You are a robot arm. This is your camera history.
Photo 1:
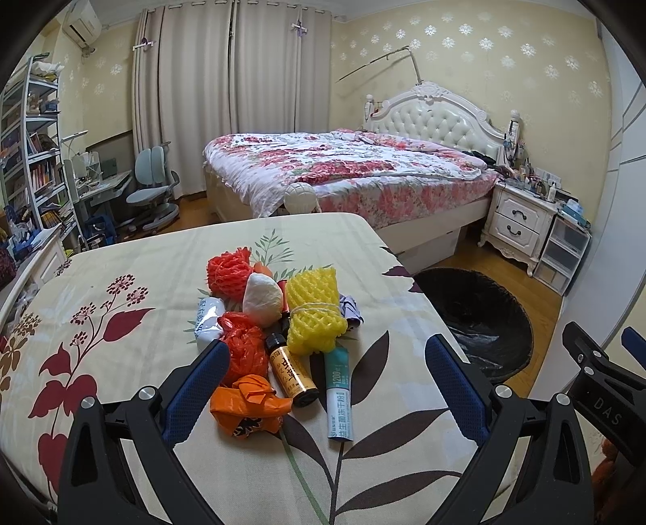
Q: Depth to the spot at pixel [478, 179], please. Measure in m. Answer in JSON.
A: {"value_m": 1.30}
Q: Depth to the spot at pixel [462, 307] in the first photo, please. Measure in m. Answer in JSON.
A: {"value_m": 0.48}
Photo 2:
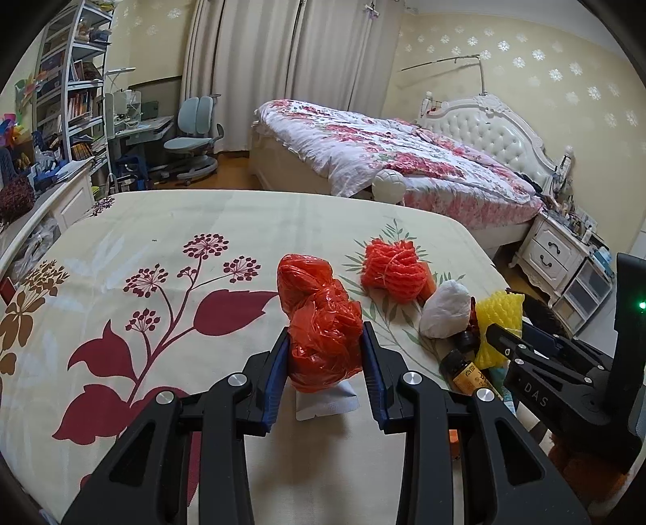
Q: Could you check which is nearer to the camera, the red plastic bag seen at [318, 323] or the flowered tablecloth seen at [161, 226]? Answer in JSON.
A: {"value": "red plastic bag"}
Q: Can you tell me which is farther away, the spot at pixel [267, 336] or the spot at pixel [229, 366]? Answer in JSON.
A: {"value": "spot at pixel [267, 336]"}
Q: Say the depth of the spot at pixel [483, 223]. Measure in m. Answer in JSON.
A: {"value_m": 1.02}
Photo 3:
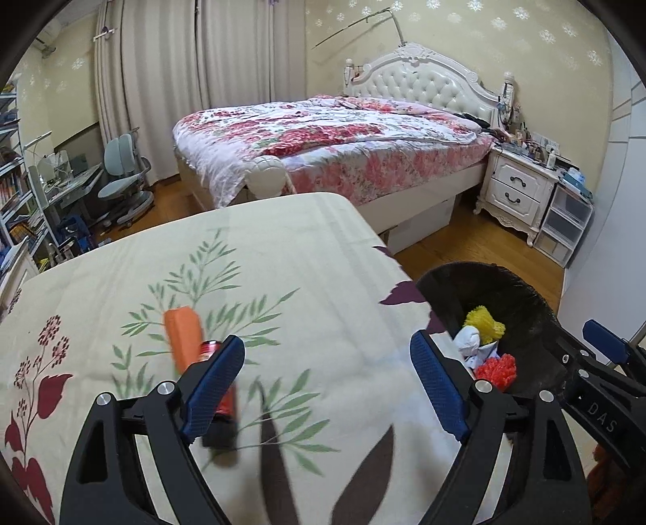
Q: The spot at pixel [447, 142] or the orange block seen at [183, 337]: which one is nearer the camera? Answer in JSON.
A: {"value": "orange block seen at [183, 337]"}
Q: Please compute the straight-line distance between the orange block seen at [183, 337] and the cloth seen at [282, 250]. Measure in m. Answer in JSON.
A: {"value_m": 0.14}
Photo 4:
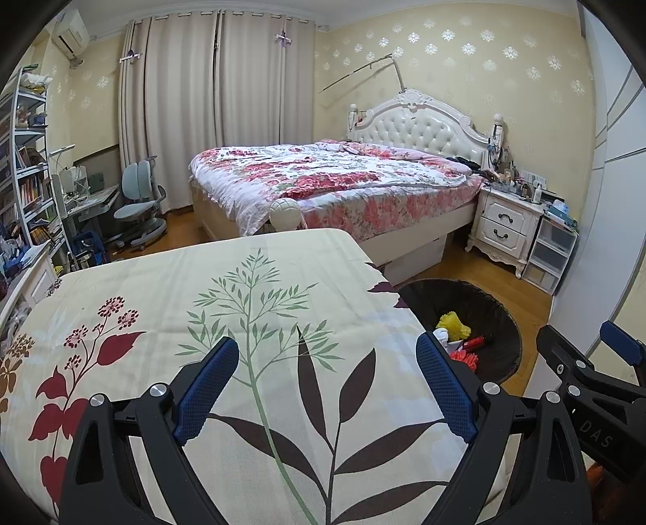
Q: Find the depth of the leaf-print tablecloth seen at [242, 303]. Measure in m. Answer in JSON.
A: {"value_m": 0.31}
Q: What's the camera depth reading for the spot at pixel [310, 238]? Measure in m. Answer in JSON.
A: {"value_m": 0.48}
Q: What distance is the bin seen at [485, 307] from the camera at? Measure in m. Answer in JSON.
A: {"value_m": 0.44}
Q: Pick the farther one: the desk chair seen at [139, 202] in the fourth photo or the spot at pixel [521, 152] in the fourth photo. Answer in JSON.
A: {"value": "desk chair seen at [139, 202] in the fourth photo"}
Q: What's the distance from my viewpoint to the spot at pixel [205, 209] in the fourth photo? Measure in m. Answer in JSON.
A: {"value_m": 1.66}
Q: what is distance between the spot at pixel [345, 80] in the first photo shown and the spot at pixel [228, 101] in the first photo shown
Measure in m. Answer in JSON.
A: {"value_m": 1.65}
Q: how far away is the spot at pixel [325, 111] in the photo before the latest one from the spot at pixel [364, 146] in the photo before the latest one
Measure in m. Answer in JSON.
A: {"value_m": 0.69}
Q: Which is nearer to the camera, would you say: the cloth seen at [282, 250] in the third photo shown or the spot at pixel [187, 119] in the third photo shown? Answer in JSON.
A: {"value": "cloth seen at [282, 250] in the third photo shown"}
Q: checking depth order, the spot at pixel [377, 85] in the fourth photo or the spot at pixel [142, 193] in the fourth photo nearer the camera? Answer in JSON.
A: {"value": "spot at pixel [142, 193] in the fourth photo"}
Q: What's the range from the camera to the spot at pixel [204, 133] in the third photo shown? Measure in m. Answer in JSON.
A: {"value_m": 0.93}
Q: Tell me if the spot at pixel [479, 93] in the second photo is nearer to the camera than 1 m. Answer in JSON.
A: {"value": false}
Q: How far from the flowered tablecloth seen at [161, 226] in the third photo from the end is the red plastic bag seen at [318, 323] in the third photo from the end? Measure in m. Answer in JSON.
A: {"value_m": 0.31}
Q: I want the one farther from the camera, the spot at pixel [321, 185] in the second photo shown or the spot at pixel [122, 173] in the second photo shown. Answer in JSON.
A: {"value": "spot at pixel [122, 173] in the second photo shown"}
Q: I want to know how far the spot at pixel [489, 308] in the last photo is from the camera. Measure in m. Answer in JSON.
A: {"value_m": 0.43}
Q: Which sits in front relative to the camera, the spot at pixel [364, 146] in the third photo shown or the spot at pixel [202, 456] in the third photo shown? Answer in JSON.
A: {"value": "spot at pixel [202, 456] in the third photo shown"}
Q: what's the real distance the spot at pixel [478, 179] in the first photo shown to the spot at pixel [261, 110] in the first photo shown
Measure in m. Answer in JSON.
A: {"value_m": 2.48}
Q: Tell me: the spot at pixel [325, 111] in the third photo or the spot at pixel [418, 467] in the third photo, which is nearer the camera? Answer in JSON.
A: {"value": "spot at pixel [418, 467] in the third photo"}
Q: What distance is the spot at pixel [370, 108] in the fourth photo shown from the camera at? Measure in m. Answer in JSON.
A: {"value_m": 2.49}
